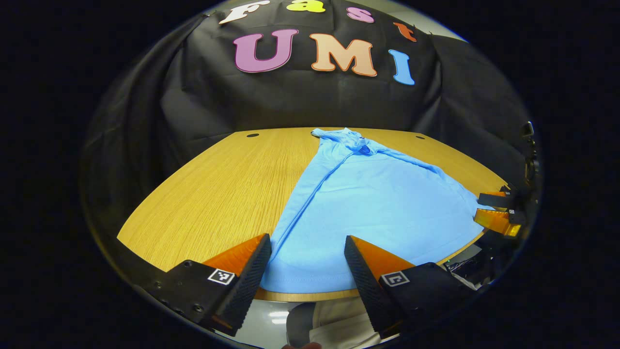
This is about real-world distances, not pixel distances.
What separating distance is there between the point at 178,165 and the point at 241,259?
2.938 feet

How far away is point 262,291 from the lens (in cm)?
10.0

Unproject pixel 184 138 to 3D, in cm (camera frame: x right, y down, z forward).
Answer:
(-65.7, -23.9, 58.7)

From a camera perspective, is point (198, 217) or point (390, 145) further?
point (390, 145)

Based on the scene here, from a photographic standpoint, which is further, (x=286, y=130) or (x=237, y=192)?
(x=286, y=130)

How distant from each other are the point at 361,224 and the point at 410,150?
435mm

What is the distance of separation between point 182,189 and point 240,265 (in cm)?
26.1

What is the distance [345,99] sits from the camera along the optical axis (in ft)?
2.051

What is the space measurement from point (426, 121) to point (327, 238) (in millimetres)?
987

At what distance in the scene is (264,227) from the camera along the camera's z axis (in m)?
0.174

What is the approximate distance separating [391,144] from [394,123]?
1.073ft

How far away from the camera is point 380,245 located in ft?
0.467

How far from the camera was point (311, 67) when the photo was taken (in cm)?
52.3

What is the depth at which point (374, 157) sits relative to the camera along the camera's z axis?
359mm

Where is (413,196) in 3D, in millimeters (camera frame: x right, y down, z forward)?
(173, 33, 216)

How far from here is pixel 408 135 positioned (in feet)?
2.108

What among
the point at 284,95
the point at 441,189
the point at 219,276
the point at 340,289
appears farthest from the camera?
the point at 284,95

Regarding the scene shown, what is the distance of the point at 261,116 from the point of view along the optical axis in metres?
0.642

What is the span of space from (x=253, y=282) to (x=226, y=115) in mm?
767

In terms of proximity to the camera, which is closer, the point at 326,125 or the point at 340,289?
the point at 340,289

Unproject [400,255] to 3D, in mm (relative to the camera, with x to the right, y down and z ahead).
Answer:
(98, 94, 127)

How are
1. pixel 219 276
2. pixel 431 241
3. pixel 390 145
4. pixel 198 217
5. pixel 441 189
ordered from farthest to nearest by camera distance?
pixel 390 145 → pixel 441 189 → pixel 198 217 → pixel 431 241 → pixel 219 276

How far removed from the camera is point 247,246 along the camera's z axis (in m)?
0.116
